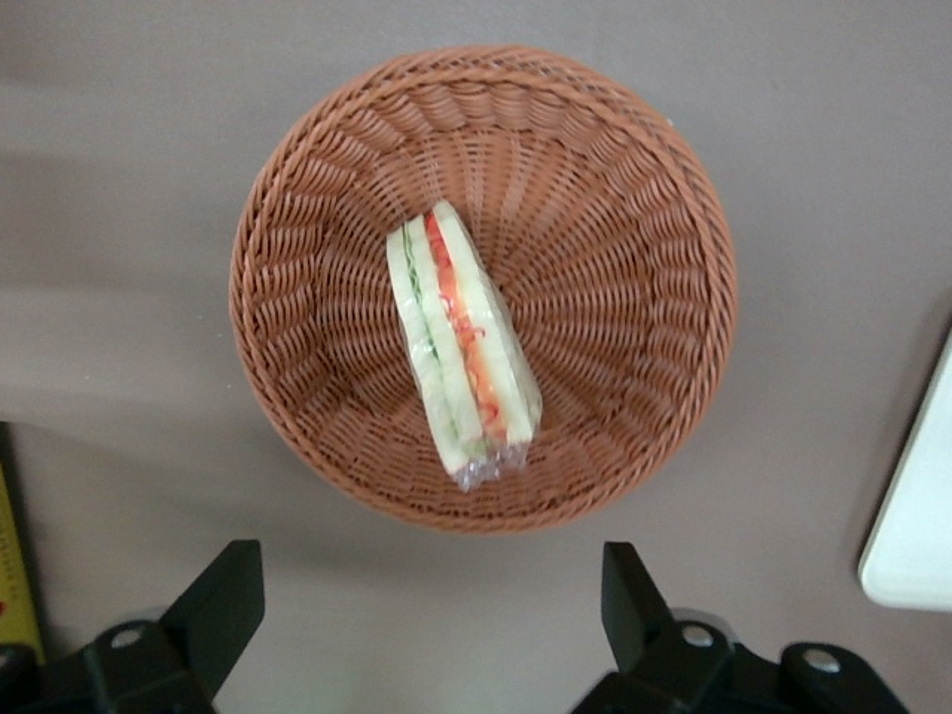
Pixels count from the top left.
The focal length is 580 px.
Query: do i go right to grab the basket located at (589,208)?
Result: Yes.
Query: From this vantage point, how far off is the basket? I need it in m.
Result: ~0.350m.
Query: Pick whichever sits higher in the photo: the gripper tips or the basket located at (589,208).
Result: The basket located at (589,208).
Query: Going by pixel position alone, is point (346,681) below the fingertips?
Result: Yes.
